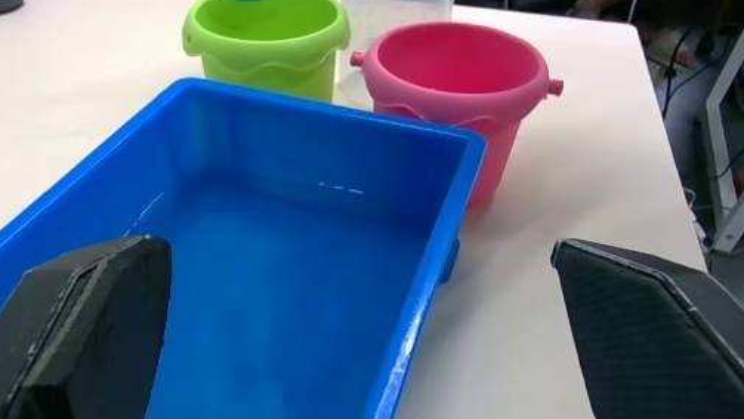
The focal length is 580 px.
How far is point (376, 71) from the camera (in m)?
0.326
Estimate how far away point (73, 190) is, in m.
0.277
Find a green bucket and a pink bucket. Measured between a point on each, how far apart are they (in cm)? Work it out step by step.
Green bucket: at (286, 49), depth ≈ 35.0 cm
Pink bucket: at (472, 77), depth ≈ 37.8 cm
Gap in the image plane ≈ 12.0 cm
Depth gap = 37.8 − 35.0 = 2.8 cm
Straight-line distance = √(gap in the image plane² + depth gap²) = √(12.0² + 2.8²) = 12.3 cm
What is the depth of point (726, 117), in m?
1.396
